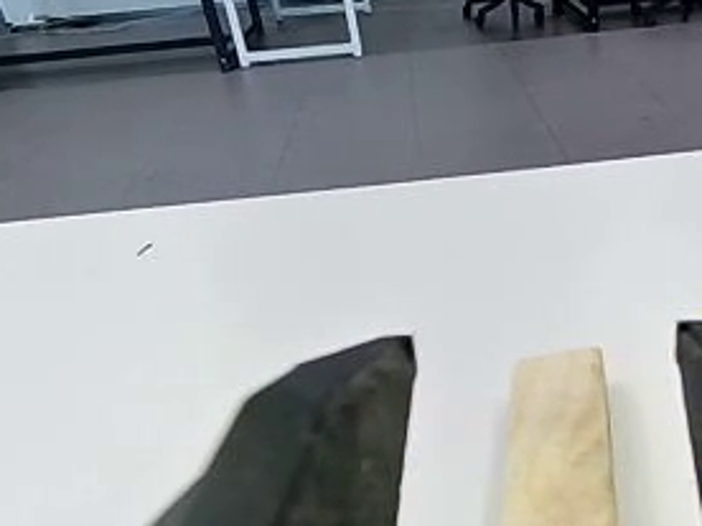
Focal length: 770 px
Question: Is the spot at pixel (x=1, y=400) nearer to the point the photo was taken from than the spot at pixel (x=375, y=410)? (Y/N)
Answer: N

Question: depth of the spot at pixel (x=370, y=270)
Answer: approximately 443 mm

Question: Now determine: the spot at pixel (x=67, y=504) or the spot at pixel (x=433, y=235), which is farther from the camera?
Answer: the spot at pixel (x=433, y=235)

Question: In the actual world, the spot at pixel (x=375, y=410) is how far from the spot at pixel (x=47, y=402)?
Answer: approximately 328 mm

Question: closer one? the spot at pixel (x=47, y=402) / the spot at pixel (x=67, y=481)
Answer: the spot at pixel (x=67, y=481)

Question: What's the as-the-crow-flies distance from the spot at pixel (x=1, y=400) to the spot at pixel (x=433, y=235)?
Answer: approximately 235 mm

